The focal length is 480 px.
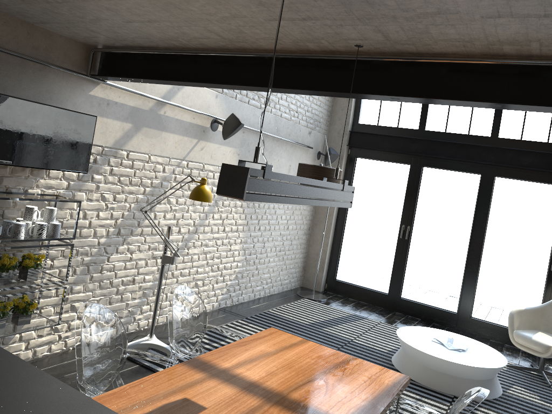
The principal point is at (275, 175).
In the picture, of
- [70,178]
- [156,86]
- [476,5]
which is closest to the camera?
[476,5]

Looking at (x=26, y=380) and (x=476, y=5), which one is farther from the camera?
(x=476, y=5)

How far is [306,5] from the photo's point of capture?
206 centimetres

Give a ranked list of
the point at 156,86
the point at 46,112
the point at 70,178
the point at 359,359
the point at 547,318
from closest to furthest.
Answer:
the point at 359,359, the point at 46,112, the point at 70,178, the point at 156,86, the point at 547,318

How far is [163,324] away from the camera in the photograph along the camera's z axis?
4.96 m

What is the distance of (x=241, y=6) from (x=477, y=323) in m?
6.04

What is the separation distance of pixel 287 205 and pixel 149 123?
3.07 m

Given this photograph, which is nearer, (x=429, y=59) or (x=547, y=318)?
(x=429, y=59)

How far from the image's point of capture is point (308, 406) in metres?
2.14

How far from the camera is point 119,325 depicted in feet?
8.20

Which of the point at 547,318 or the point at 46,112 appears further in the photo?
the point at 547,318

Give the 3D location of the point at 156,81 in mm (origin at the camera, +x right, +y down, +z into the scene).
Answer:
(-876, -689, 3482)

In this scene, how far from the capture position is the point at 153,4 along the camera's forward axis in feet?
7.91

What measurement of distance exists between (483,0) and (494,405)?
13.0ft

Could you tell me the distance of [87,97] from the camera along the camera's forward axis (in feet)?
12.3

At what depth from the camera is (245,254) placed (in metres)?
6.17

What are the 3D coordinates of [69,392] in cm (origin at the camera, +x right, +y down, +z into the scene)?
(-67, 70, 155)

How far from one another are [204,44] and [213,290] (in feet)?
11.2

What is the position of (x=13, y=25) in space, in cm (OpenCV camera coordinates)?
(-175, -101, 318)

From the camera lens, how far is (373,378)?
102 inches

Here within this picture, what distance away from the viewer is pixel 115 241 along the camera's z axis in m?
4.24

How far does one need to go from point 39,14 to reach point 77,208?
153 cm

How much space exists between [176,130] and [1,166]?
174 cm
